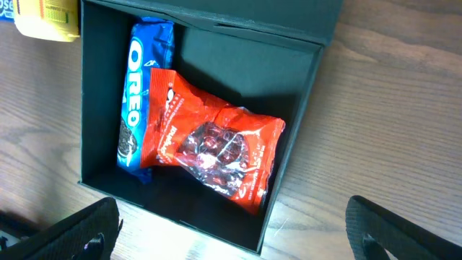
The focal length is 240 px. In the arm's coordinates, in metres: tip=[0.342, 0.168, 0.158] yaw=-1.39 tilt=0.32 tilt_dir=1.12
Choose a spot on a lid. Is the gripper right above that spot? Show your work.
Lid: pixel (297, 19)
Where the gripper would land: (264, 138)
Gap right in the image ≈ 0.021 m
Gap up in the image ≈ 0.090 m
Image right, in the arm's axes = (cos(yaw), sin(yaw)) = (cos(-1.39), sin(-1.39)) = (0.180, -0.984)
Image up, in the arm's axes = (-sin(yaw), cos(yaw)) = (0.984, 0.180)
Move = gap right * image right + gap up * image up = 0.021 * (0.180, -0.984) + 0.090 * (0.984, 0.180) = (0.092, -0.004) m
Goal = tip + move = (0.342, 0.168) + (0.092, -0.004) = (0.434, 0.164) m
Distance to move = sqrt(0.092^2 + (-0.004)^2) = 0.092 m
Lined up (within 0.02 m)? 0.092 >= 0.02, so no
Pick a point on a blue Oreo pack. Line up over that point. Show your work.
Blue Oreo pack: pixel (151, 40)
Where the gripper would land: (264, 138)
Gap right in the image ≈ -0.115 m
Gap up in the image ≈ 0.086 m
Image right, in the arm's axes = (cos(yaw), sin(yaw)) = (cos(-1.39), sin(-1.39)) = (0.180, -0.984)
Image up, in the arm's axes = (-sin(yaw), cos(yaw)) = (0.984, 0.180)
Move = gap right * image right + gap up * image up = -0.115 * (0.180, -0.984) + 0.086 * (0.984, 0.180) = (0.064, 0.129) m
Goal = tip + move = (0.342, 0.168) + (0.064, 0.129) = (0.406, 0.297) m
Distance to move = sqrt(0.064^2 + 0.129^2) = 0.144 m
Lined up already (within 0.02 m)? 0.144 >= 0.02, so no
